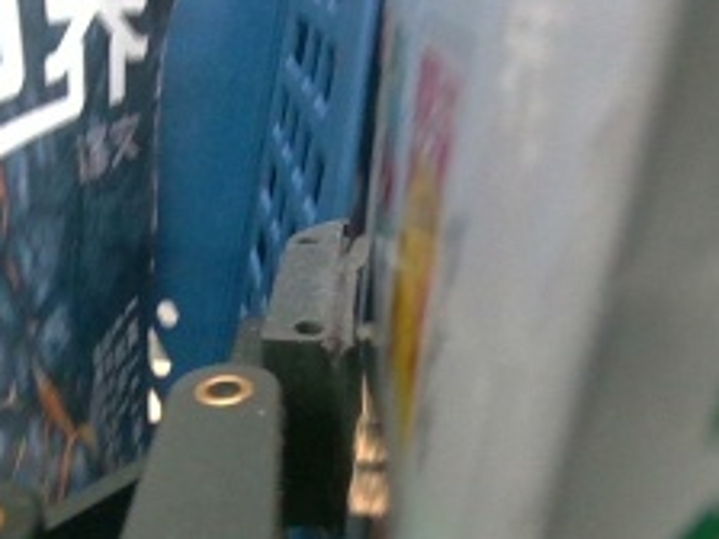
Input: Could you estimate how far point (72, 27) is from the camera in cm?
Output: 13.6 centimetres
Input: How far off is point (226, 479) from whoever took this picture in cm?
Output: 6.4 centimetres
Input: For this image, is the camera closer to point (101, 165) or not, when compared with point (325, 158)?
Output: no
